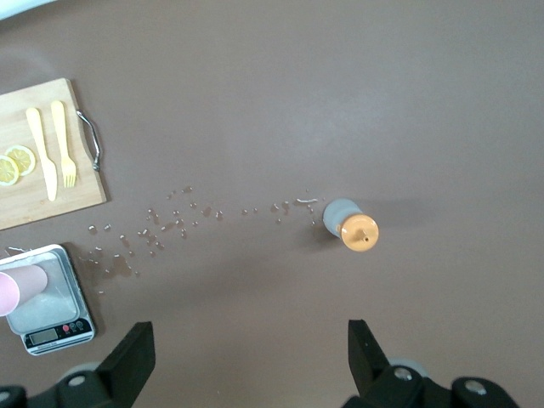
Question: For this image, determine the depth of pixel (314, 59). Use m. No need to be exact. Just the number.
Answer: 0.60

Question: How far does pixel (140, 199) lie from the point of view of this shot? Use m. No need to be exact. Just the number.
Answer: 0.64

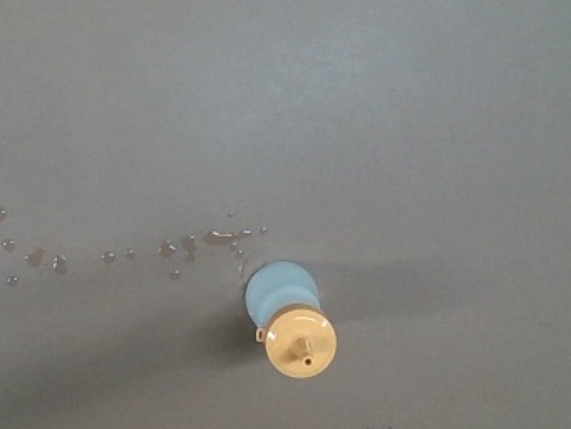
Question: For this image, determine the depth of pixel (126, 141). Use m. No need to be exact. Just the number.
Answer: 0.61

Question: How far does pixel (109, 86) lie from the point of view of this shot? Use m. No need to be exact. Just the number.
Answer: 0.61

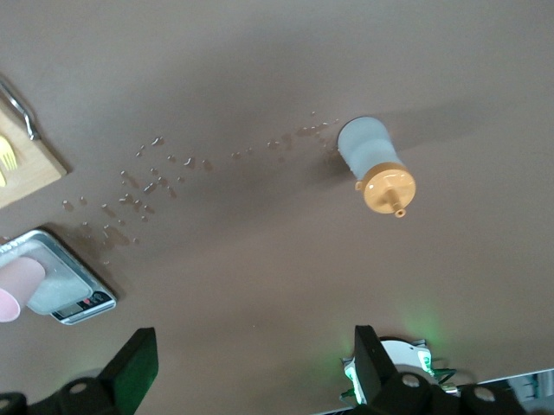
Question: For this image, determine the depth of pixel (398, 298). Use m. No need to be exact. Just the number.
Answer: 0.65

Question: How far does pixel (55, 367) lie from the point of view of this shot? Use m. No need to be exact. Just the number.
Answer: 0.80

